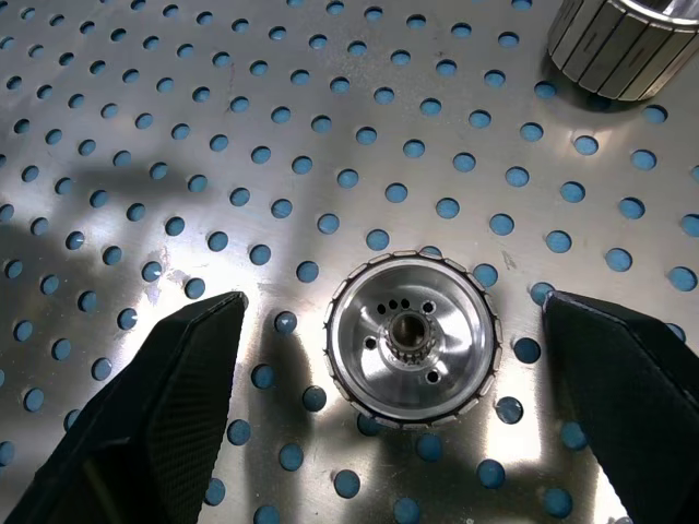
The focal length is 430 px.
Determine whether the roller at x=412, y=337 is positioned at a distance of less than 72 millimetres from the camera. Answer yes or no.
no

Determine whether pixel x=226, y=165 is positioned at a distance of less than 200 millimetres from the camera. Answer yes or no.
yes

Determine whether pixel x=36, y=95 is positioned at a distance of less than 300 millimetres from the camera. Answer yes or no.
yes

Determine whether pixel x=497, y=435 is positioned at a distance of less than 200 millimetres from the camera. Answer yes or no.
yes

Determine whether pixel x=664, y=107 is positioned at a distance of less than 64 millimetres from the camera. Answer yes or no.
no

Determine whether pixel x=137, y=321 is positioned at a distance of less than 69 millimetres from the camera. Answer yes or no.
no

